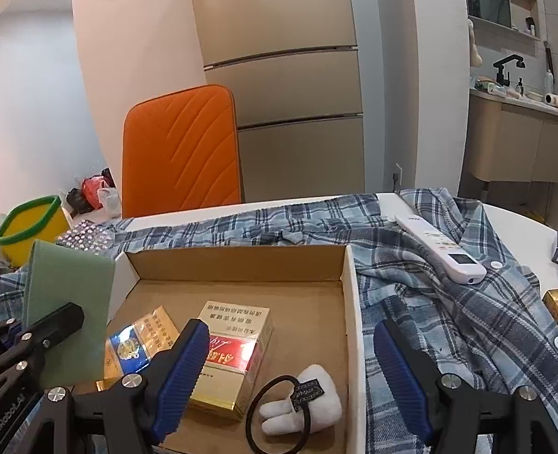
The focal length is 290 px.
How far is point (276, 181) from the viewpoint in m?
1.067

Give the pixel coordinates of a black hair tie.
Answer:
(305, 405)

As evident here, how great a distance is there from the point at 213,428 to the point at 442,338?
0.180 meters

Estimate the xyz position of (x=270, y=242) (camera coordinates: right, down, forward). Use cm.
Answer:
(-0.9, 1.8, 32.0)

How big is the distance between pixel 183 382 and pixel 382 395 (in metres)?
0.135

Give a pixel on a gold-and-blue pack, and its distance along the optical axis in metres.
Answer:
[139, 344], 0.193 metres

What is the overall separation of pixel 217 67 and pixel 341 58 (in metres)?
0.410

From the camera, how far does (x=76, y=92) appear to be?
2.254m

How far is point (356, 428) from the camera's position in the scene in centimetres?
10.8

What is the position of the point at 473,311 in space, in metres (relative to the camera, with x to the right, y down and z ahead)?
(0.145, 0.061, 0.171)

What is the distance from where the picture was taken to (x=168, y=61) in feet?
4.079

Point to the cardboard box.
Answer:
(351,288)

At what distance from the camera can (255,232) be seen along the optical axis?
0.340m

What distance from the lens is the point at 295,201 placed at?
0.409 m

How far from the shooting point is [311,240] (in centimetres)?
31.1

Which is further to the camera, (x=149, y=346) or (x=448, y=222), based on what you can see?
(x=448, y=222)

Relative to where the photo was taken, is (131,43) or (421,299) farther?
(131,43)

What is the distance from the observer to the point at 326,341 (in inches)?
8.02

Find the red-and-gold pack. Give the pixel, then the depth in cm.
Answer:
(232, 367), 16.7 cm

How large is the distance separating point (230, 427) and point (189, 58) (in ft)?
5.074

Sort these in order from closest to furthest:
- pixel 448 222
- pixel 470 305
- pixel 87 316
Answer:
pixel 87 316 → pixel 470 305 → pixel 448 222
